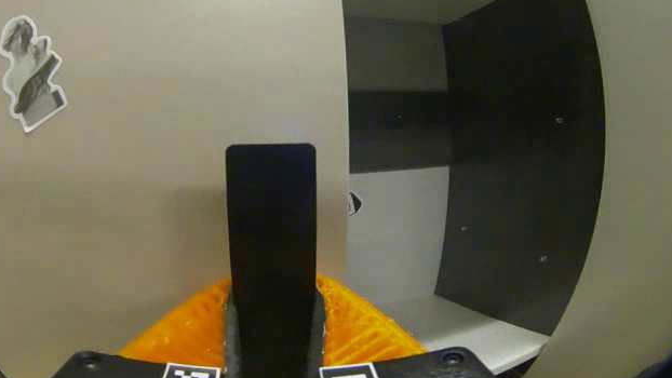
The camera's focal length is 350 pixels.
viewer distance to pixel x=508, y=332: 34.3 centimetres
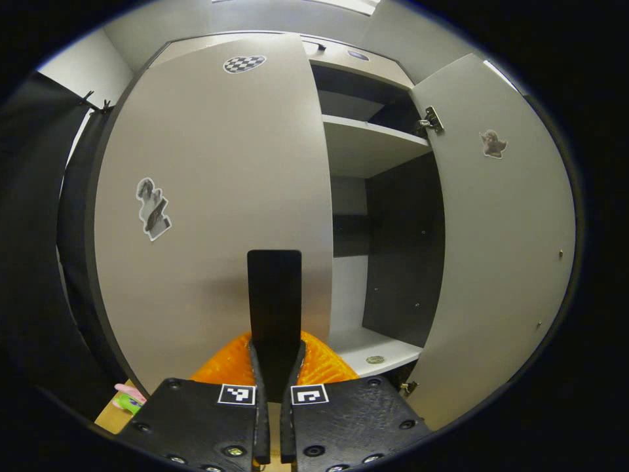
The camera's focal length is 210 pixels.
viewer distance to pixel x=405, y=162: 38.3 centimetres
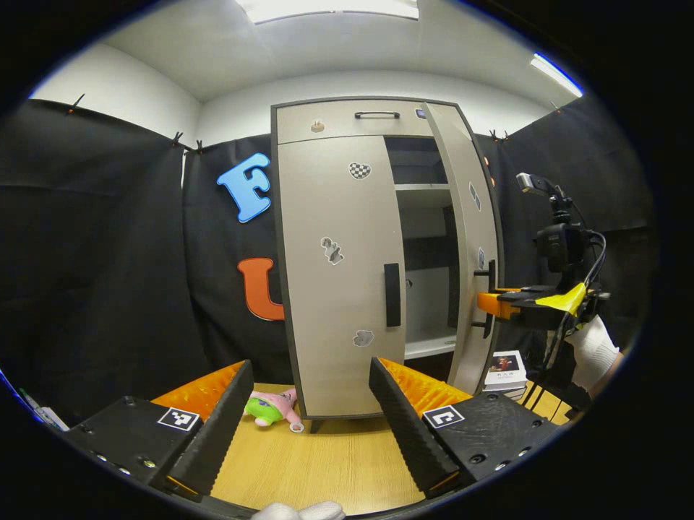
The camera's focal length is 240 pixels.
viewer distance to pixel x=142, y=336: 50.7 centimetres
